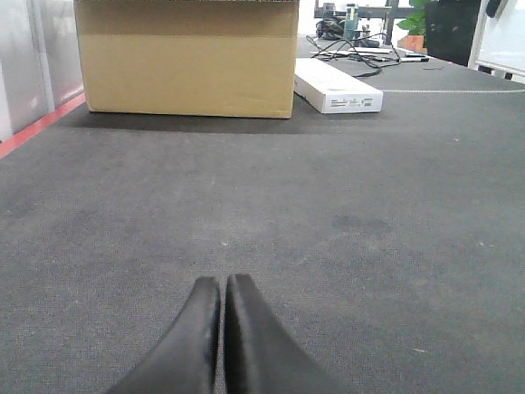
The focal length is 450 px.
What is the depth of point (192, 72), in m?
0.95
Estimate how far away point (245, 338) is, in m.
0.09
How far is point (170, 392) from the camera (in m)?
0.07
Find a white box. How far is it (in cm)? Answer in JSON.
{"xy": [330, 91], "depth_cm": 104.3}
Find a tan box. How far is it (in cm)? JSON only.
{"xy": [215, 55], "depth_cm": 93.3}
